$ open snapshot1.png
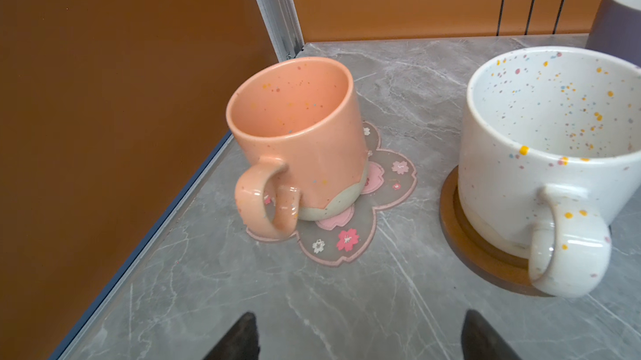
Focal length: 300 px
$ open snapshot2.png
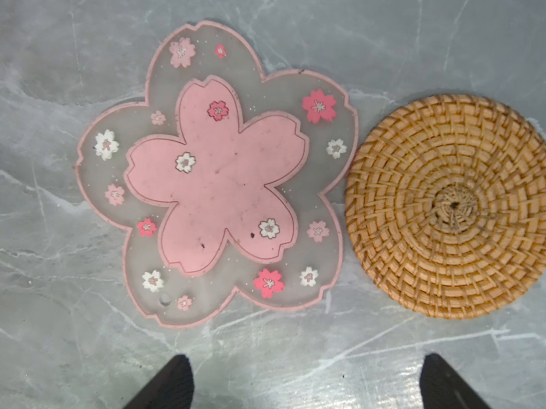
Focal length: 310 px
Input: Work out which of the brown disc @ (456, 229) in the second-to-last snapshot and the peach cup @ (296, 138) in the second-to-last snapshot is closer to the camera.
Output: That would be the peach cup.
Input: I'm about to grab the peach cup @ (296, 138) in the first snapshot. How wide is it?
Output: Approximately 0.079 meters.
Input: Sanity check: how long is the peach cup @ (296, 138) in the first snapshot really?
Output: I'd guess 0.118 meters.
